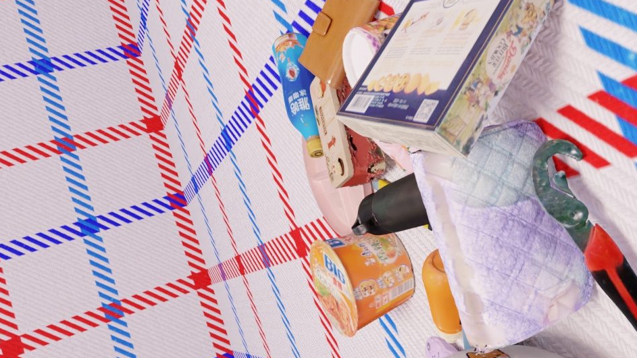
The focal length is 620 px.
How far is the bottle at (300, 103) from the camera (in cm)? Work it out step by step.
Edge pixels: (287, 33), (312, 157)
True size across the line of sight ≈ 20.1 cm
Size in pixels = √((312 − 287)² + (157 − 33)²) = 126 px
Depth = focal length × true size ÷ size in pixels = 620 × 20.1 ÷ 126 = 98.9 cm
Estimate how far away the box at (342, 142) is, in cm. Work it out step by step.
Edge pixels: (315, 77), (341, 187)
True size across the line of sight ≈ 16.5 cm
Size in pixels = √((341 − 315)² + (187 − 77)²) = 113 px
Depth = focal length × true size ÷ size in pixels = 620 × 16.5 ÷ 113 = 90.5 cm
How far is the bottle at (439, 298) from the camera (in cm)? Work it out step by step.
Edge pixels: (431, 252), (461, 345)
True size across the line of sight ≈ 12.5 cm
Size in pixels = √((461 − 431)² + (345 − 252)²) = 98 px
Depth = focal length × true size ÷ size in pixels = 620 × 12.5 ÷ 98 = 79.1 cm
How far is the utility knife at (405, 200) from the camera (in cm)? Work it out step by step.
Edge pixels: (373, 204), (424, 204)
True size across the line of sight ≈ 7.2 cm
Size in pixels = 424 − 373 = 51 px
Depth = focal length × true size ÷ size in pixels = 620 × 7.2 ÷ 51 = 87.5 cm
